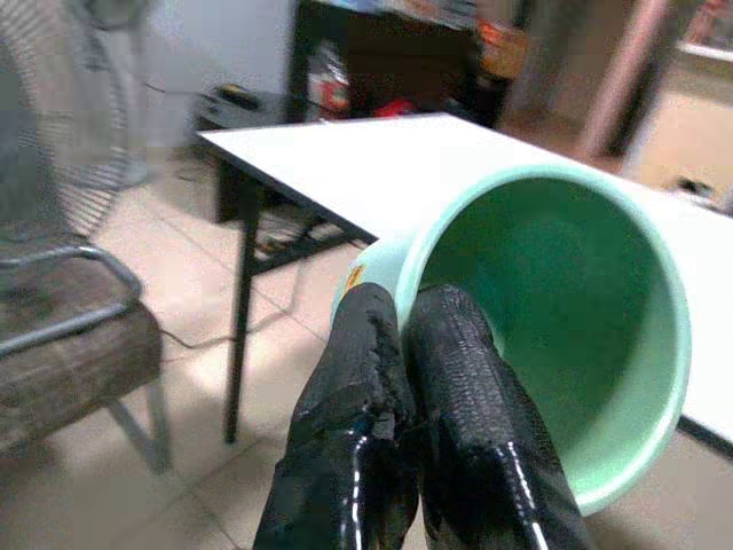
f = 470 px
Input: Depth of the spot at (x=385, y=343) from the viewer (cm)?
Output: 6.7 centimeters.
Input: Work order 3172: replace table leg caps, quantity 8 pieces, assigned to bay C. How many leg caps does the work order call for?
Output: 8 pieces
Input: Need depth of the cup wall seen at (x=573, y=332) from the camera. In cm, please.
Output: 12.6 centimeters.
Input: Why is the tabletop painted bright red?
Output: The tabletop isn't red; it is white with a dark edge.
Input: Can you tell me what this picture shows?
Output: Two black gripper fingers hold a light green cup by its rim beside a white table, with a chair, a fan and some blurry clutter in a tiled room.
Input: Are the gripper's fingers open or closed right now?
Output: The gripper is closed, with its two black fingers pinching the rim of a cup.
